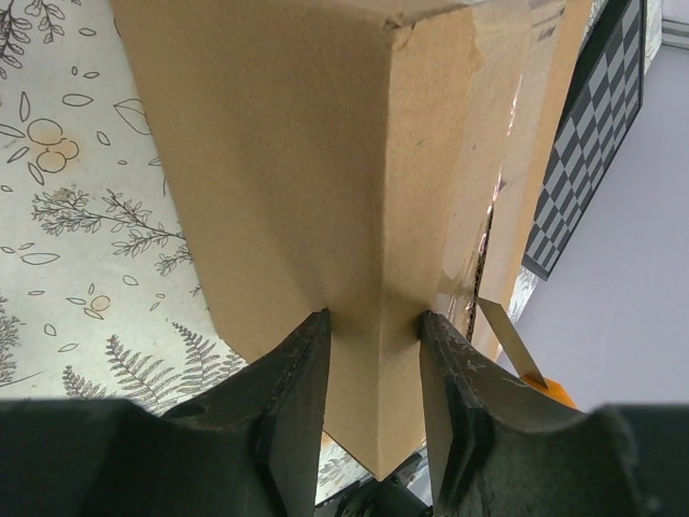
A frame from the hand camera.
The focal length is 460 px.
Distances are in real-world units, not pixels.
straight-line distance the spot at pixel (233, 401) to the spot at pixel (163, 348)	17.0 centimeters
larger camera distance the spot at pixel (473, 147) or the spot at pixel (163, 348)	The spot at pixel (163, 348)
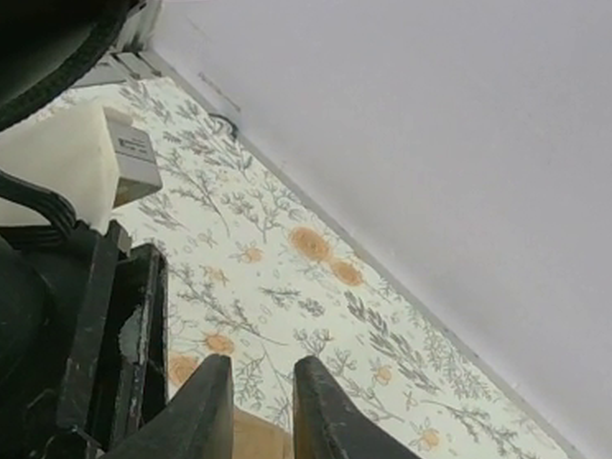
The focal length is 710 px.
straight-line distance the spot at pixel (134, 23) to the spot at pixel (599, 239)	49.9 centimeters
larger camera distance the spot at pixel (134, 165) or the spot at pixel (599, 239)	The spot at pixel (599, 239)
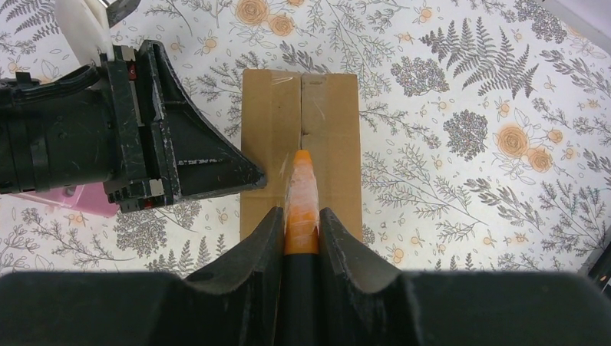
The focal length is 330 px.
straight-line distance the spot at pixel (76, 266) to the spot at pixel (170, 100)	26.2 centimeters
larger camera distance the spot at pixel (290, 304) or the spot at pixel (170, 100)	The spot at pixel (170, 100)
